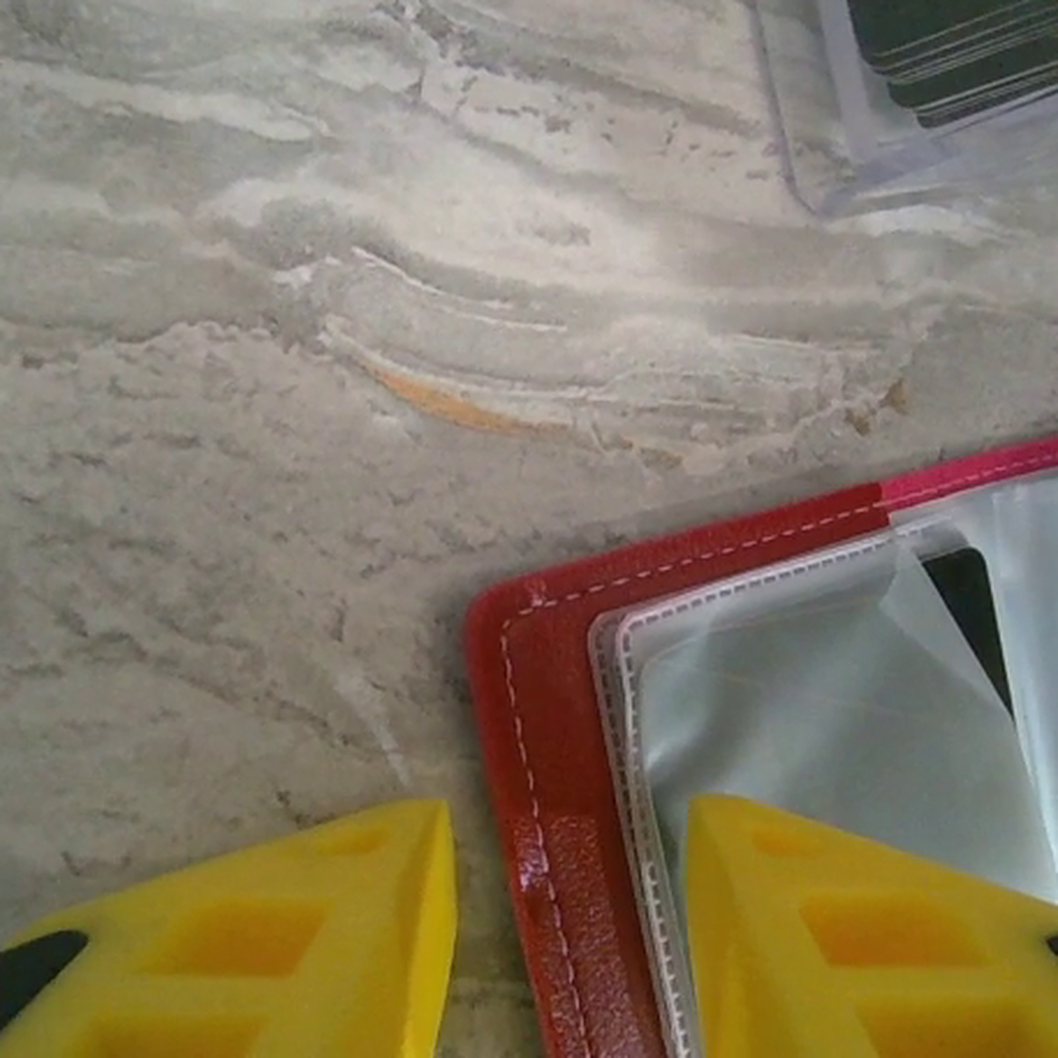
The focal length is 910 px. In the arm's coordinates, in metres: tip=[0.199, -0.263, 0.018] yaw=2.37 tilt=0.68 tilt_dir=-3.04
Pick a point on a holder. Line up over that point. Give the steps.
Holder: pixel (545, 737)
Where the gripper would land: (555, 840)
Gap right in the image ≈ -0.001 m
Gap up in the image ≈ 0.010 m
Image right, in the arm's axes = (cos(yaw), sin(yaw)) = (cos(2.37), sin(2.37)) = (-0.717, 0.697)
Image up, in the arm's axes = (-sin(yaw), cos(yaw)) = (-0.697, -0.717)
Move = gap right × image right + gap up × image up = -0.001 × (-0.717, 0.697) + 0.010 × (-0.697, -0.717) = (-0.006, -0.008) m
New position = tip + move = (0.199, -0.263) + (-0.006, -0.008) = (0.193, -0.271) m
Length of the move = √((-0.006)² + (-0.008)²) = 0.010 m
Lined up before moving (within 0.02 m)? 0.010 < 0.02, so yes
